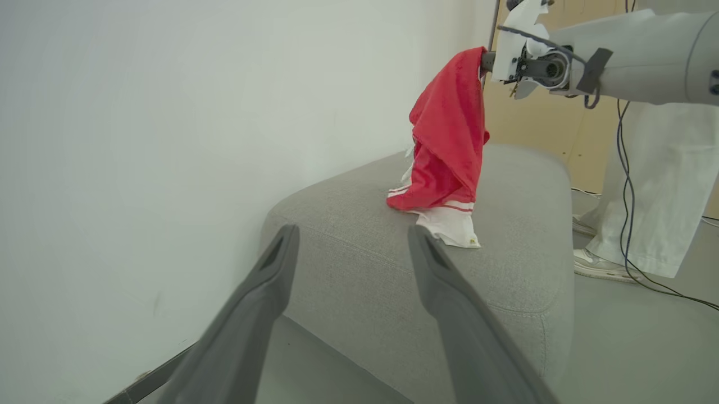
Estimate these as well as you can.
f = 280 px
Between the spot at (x=189, y=178) and the spot at (x=479, y=278), which is further from where the shot was taken? Reply in plain English.

The spot at (x=189, y=178) is further.

whats closer to the camera the spot at (x=194, y=253) or the spot at (x=97, y=79)
Reply in plain English.

The spot at (x=97, y=79) is closer.

The spot at (x=351, y=62) further away than the spot at (x=55, y=281)? Answer yes or no.

Yes

